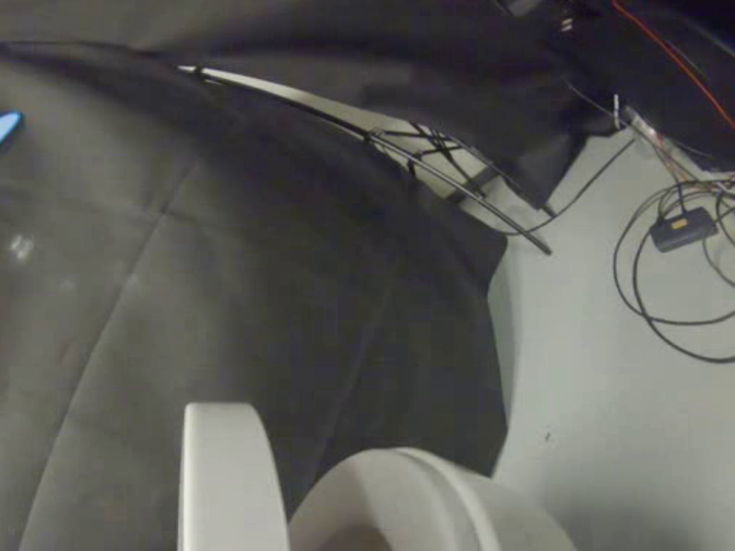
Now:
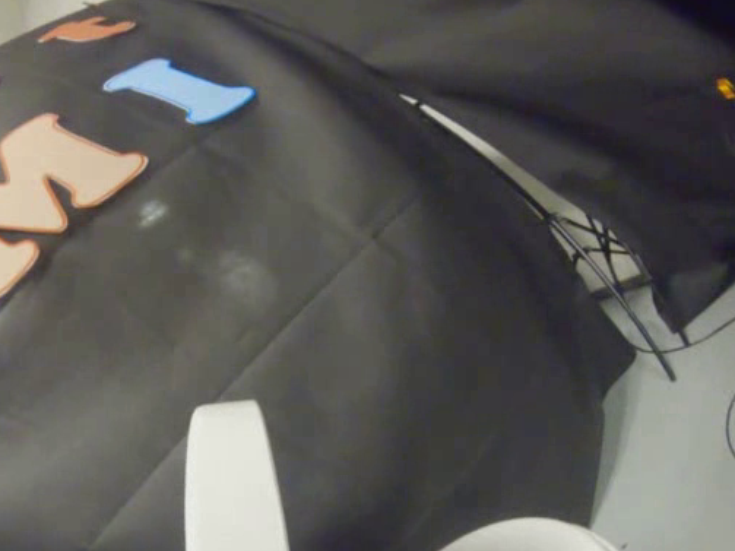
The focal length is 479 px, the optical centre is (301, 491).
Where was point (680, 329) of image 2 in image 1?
[542, 204]
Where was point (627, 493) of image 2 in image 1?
[534, 378]
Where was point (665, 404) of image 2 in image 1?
[548, 279]
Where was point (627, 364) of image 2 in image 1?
[501, 252]
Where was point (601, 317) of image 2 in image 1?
[460, 216]
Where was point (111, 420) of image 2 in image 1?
out of view
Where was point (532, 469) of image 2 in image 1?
[412, 383]
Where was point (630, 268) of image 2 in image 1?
[471, 160]
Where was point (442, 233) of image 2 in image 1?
[232, 184]
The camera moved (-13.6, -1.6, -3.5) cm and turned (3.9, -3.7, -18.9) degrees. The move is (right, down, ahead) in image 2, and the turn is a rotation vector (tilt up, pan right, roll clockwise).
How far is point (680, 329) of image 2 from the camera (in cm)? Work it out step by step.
Match in image 1: (542, 204)
Lens distortion: too large to triangulate
Depth by eye ≈ 87.5 cm
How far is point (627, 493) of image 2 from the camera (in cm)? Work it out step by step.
Match in image 1: (534, 378)
Lens distortion: too large to triangulate
Depth by eye ≈ 84.6 cm
